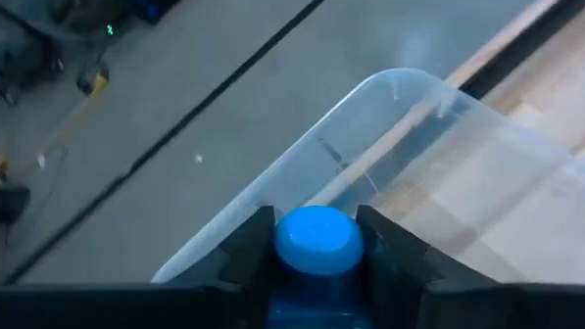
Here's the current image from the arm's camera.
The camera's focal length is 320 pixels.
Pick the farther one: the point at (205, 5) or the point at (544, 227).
The point at (205, 5)

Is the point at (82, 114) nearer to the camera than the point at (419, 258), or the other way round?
The point at (419, 258)

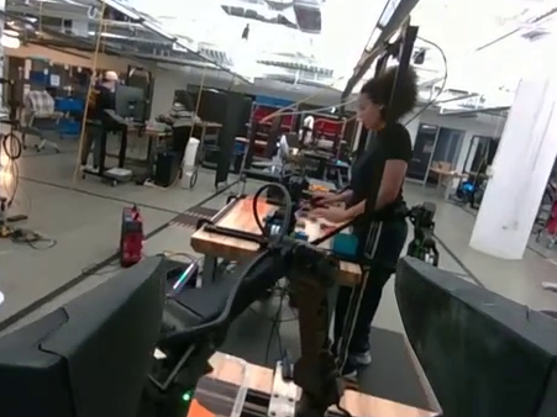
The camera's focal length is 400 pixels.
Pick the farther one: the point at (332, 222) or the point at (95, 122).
The point at (95, 122)

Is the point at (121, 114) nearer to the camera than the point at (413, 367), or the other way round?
The point at (413, 367)

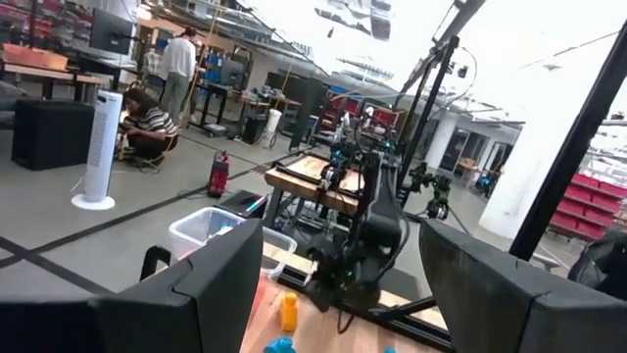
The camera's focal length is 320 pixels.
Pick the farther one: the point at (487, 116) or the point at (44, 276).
The point at (487, 116)

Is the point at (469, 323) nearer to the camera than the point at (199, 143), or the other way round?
The point at (469, 323)

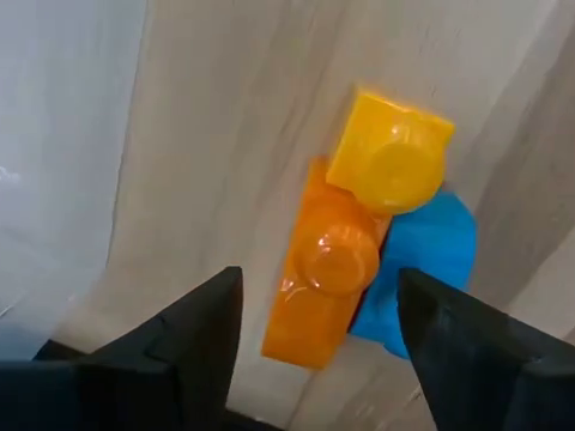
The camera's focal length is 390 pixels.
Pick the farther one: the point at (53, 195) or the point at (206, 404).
The point at (53, 195)

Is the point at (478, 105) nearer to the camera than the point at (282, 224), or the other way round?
The point at (478, 105)

